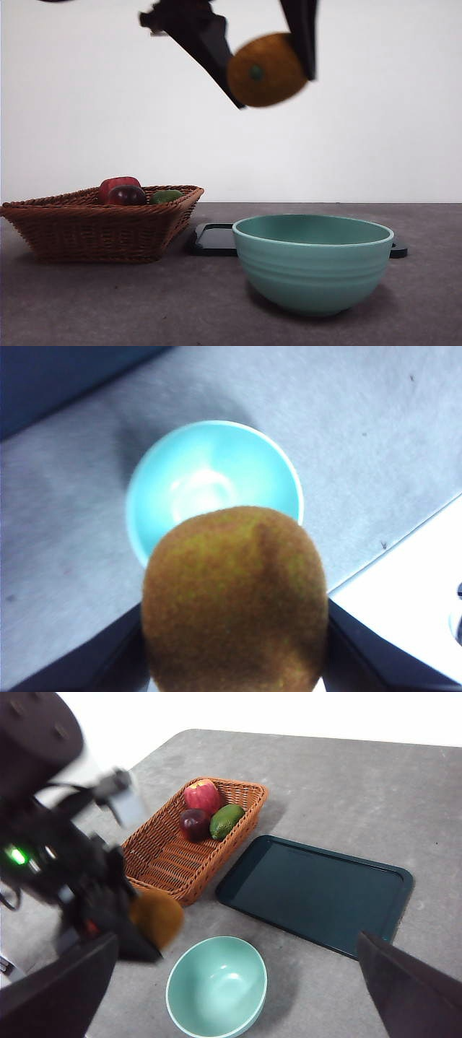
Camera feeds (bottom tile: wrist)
Question: How far is the plate @ (314, 890) laterally from where the fingertips are? No need to be exact.
Answer: About 0.12 m right, I think.

Question: Forward gap along the gripper's pointing direction between gripper tips and the plate @ (314, 890)? No need to be exact.
Answer: 0.34 m more.

